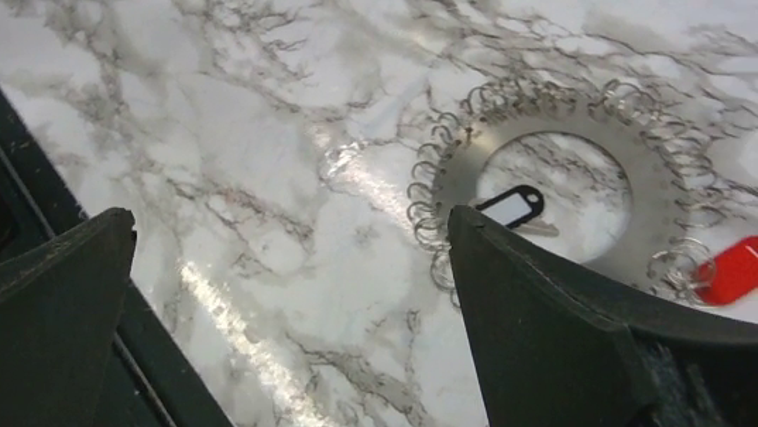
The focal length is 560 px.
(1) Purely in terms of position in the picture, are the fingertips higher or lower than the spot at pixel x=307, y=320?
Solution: The fingertips are higher in the picture.
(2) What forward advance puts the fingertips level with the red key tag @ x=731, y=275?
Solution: Only counting the approach direction, the red key tag @ x=731, y=275 is forward of the fingertip plane by 5.2 cm.
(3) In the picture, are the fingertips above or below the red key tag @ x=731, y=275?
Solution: In the picture, the fingertips are above the red key tag @ x=731, y=275.
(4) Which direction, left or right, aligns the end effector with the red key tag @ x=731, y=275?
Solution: With respect to the fingers, the red key tag @ x=731, y=275 is located on the right.
